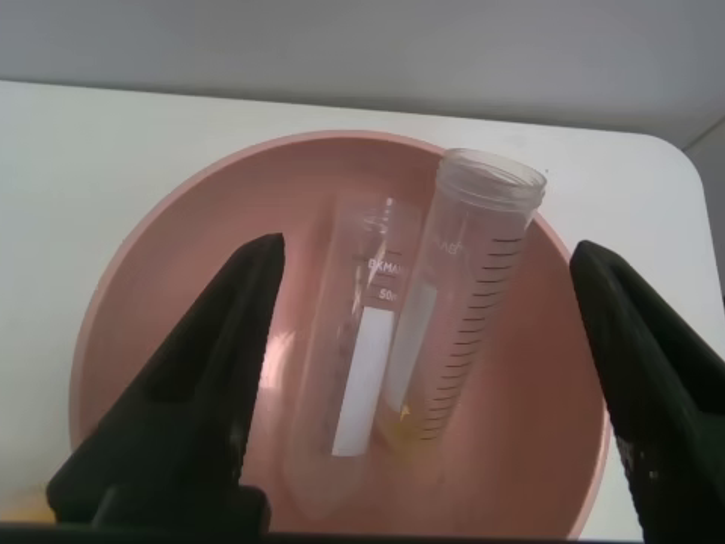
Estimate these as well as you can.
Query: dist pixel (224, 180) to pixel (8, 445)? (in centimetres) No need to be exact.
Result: Roughly 14 cm.
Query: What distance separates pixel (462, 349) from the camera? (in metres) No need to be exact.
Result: Roughly 0.18 m.
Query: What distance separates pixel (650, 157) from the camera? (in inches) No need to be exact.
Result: Roughly 10 in.
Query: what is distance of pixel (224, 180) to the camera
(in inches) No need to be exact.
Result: Roughly 6 in.
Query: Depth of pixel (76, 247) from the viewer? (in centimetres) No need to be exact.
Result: Roughly 22 cm.
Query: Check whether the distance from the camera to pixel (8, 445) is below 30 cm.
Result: Yes.
